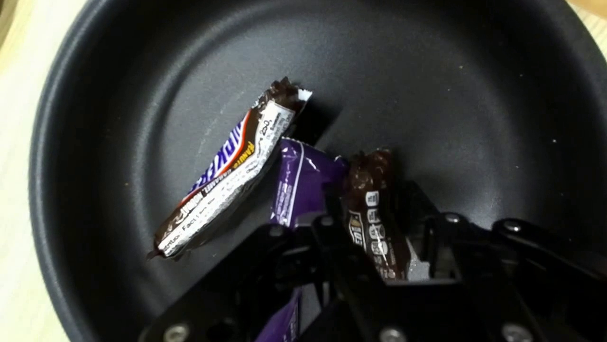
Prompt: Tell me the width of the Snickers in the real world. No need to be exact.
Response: Probably around 3 cm.

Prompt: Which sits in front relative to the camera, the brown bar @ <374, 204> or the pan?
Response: The brown bar.

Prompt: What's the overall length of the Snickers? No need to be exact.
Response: It's 12 cm long.

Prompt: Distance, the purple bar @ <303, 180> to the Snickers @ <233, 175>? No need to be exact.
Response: About 4 cm.

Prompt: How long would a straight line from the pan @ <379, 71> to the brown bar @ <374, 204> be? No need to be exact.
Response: approx 8 cm

